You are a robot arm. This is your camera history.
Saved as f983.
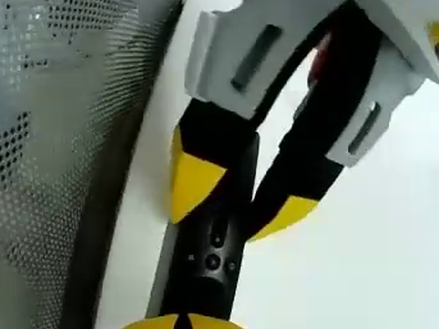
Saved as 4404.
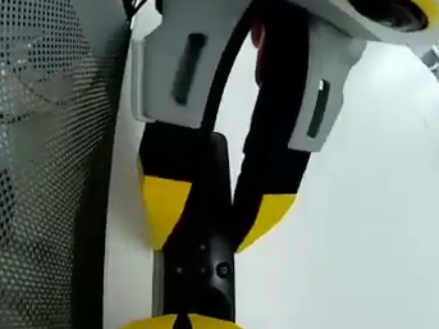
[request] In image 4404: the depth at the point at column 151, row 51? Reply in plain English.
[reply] The image puts the point at column 151, row 51 at a depth of 8.0 centimeters.
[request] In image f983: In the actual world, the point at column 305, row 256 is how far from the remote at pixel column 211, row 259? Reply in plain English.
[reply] The point at column 305, row 256 and the remote at pixel column 211, row 259 sit about 8.3 centimeters from each other.
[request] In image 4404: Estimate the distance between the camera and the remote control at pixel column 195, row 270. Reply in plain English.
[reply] The remote control at pixel column 195, row 270 is at a depth of 12.7 centimeters.
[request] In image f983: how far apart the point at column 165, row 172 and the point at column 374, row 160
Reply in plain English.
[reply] The distance separating the point at column 165, row 172 and the point at column 374, row 160 is roughly 22.7 centimeters.
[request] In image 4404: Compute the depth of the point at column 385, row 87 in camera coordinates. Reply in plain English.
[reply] From where the picture was taken, the point at column 385, row 87 is about 39.9 centimeters away.
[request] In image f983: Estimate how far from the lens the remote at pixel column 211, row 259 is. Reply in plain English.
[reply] The remote at pixel column 211, row 259 is at a depth of 13.1 centimeters.
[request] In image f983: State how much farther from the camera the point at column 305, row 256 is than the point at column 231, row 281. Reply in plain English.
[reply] Compared with the point at column 231, row 281, the point at column 305, row 256 is farther from the lens by 4.7 centimeters.
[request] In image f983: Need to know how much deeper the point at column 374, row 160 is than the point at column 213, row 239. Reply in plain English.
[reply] Depth-wise, the point at column 374, row 160 exceeds the point at column 213, row 239 by 12.1 centimeters.
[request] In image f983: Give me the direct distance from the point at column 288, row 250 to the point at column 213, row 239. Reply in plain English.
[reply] distance from the point at column 288, row 250 to the point at column 213, row 239 is roughly 6.6 centimeters
